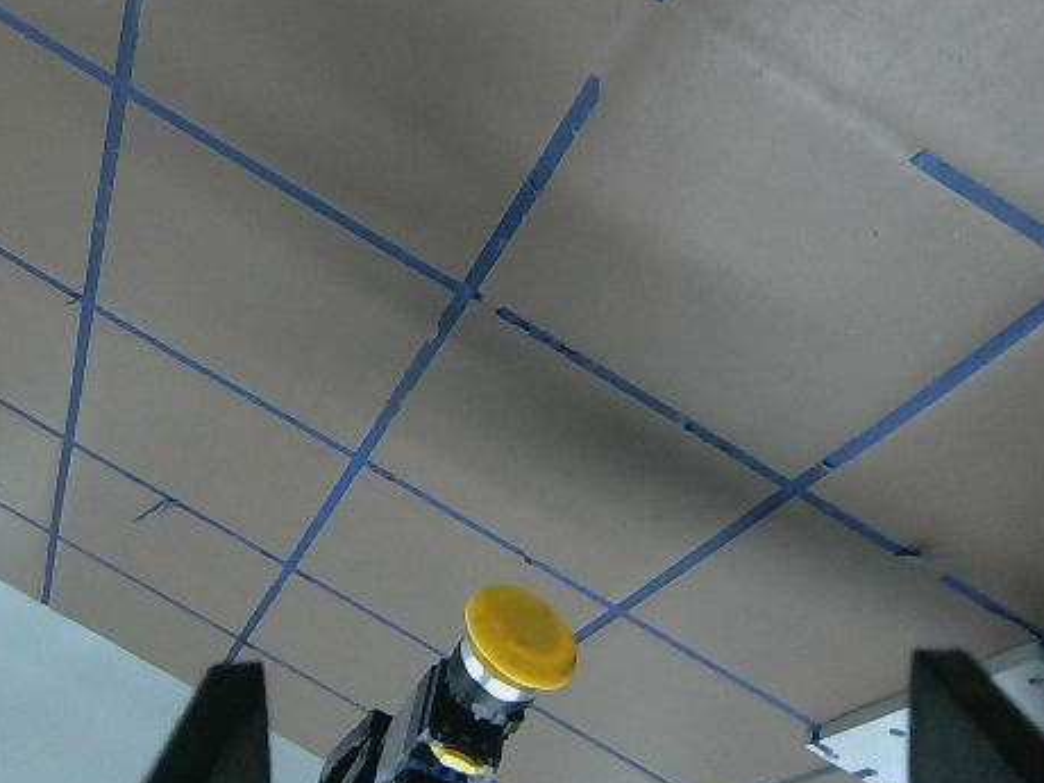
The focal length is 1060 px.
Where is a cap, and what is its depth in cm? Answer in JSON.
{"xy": [518, 636], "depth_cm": 43.7}
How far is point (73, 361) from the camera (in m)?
0.878
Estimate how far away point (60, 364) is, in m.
0.890
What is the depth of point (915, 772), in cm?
14.4
